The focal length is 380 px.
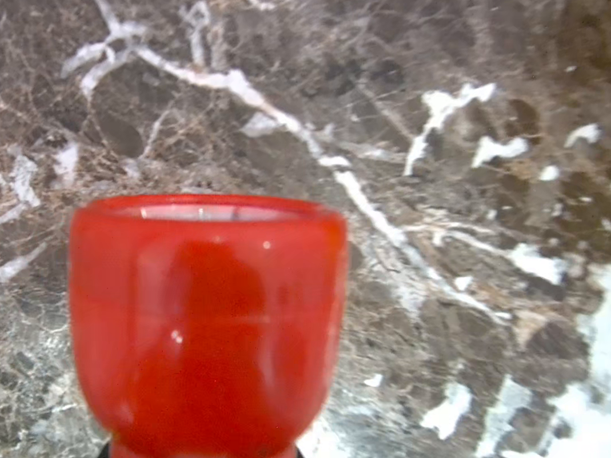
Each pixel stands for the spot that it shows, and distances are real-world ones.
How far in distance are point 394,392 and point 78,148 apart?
159 millimetres

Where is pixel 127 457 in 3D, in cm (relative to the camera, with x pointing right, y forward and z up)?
(-3.1, 6.1, -3.8)

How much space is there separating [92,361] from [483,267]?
6.34 inches

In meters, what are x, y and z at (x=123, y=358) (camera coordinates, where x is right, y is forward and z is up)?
(-0.029, 0.056, -0.020)

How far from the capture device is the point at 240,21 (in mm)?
142

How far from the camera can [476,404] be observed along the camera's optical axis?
187 millimetres

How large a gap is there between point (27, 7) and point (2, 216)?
0.237ft

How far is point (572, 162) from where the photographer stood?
0.613 ft

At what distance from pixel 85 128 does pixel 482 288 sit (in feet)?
0.56

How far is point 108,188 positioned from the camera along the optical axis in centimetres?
13.3

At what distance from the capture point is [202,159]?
14.3 cm

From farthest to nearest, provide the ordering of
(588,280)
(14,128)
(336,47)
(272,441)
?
(588,280) > (336,47) > (14,128) > (272,441)

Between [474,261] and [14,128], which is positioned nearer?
[14,128]

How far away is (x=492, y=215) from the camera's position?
17.9cm

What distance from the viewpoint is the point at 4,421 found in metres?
0.13

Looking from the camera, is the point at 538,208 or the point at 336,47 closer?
the point at 336,47

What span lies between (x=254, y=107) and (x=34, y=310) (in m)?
0.11

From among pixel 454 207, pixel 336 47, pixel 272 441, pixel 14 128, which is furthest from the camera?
pixel 454 207

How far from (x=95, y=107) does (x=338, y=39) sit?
9.4 centimetres

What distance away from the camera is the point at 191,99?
0.14 meters

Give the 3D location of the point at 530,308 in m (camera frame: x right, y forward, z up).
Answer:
(0.088, 0.189, -0.031)

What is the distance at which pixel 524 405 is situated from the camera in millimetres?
194

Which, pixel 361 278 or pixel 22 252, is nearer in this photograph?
pixel 22 252
